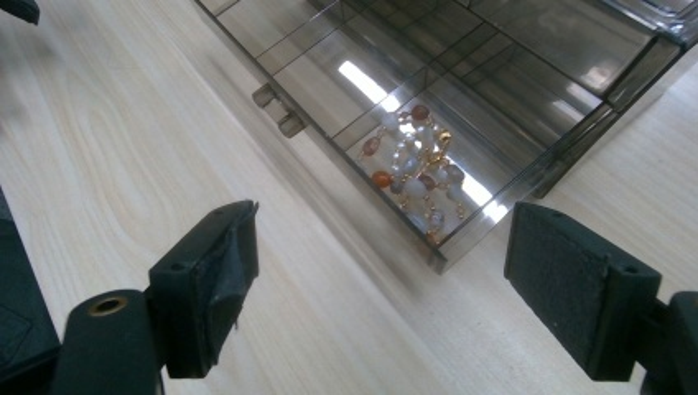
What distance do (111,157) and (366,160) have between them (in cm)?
16.8

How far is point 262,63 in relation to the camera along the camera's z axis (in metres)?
0.257

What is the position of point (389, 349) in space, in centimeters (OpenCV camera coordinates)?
(2.0, 7.2, 17.0)

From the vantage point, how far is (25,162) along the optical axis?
0.229 meters

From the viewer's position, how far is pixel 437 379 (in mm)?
164

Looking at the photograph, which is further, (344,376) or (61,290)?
(61,290)

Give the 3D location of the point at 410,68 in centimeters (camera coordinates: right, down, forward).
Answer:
(4.4, -9.1, 24.9)

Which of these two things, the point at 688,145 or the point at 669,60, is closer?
the point at 669,60

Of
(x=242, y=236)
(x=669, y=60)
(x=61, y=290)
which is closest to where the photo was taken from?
(x=242, y=236)

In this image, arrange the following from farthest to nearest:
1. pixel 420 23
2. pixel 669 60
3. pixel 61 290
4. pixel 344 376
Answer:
pixel 420 23
pixel 61 290
pixel 344 376
pixel 669 60

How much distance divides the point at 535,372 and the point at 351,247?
10.5 cm

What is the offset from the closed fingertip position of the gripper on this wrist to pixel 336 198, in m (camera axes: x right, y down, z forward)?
(-0.015, -0.008, 0.095)

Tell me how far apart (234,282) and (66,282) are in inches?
6.56

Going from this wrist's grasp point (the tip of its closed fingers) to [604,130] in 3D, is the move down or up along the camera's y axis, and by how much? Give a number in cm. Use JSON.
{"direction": "up", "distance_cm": 3.6}

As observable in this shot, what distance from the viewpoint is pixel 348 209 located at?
0.204 meters

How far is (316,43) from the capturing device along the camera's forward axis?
26.3 centimetres

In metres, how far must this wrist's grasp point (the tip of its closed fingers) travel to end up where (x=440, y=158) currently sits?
0.077

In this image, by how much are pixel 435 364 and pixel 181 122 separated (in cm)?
21.0

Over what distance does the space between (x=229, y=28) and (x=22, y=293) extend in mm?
250

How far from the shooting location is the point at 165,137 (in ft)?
0.760

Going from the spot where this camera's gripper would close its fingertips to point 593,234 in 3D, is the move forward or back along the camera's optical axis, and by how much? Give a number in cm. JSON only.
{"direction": "back", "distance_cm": 3.4}

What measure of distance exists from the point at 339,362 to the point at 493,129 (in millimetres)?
164

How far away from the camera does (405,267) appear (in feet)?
0.615

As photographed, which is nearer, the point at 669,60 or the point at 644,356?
the point at 644,356

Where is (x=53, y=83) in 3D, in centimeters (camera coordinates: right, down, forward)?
(-21.4, -8.4, 25.8)

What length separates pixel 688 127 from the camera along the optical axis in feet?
0.726

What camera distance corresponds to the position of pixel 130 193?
0.214m
